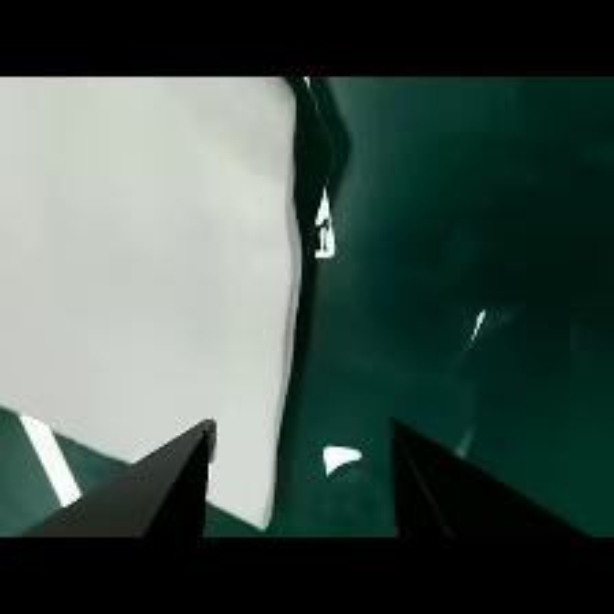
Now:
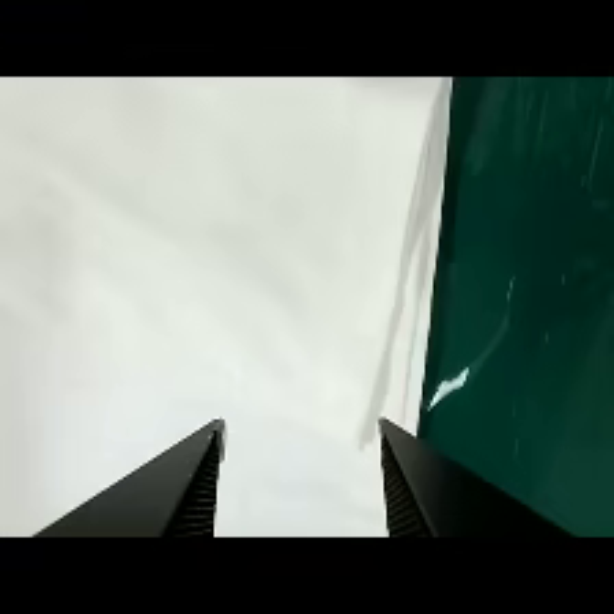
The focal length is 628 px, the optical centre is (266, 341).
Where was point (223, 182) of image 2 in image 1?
out of view
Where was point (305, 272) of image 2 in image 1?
out of view
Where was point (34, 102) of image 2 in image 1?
out of view
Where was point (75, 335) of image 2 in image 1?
out of view
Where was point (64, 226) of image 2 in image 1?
out of view
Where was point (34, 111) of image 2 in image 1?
out of view
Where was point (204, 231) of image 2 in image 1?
out of view
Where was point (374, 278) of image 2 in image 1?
out of view
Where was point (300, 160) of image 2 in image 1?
out of view
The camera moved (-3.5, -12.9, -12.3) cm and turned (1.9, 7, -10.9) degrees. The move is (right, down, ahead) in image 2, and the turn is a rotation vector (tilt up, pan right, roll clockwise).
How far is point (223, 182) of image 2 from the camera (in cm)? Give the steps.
In image 1: out of view, so can't triangulate
Depth ≈ 27.3 cm
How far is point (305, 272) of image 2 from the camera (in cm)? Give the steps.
In image 1: out of view, so can't triangulate
Depth ≈ 27.2 cm
